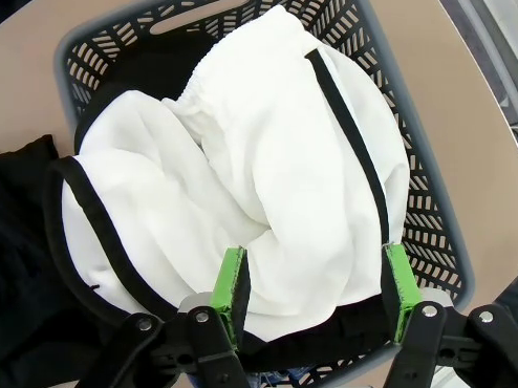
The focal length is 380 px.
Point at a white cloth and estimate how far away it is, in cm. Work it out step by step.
Location: (245, 163)
Edge pixels: (195, 69), (331, 310)
Apparent size = √((331 − 195)² + (310 − 69)²) = 277 px
Real size ≈ 16.0 cm
Distance = focal length × real size ÷ apparent size = 380 × 16.0 ÷ 277 = 21.9 cm
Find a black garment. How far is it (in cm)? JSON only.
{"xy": [38, 339], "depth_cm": 25.8}
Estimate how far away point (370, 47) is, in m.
0.272
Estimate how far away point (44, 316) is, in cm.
25.3
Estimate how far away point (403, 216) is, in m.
0.257
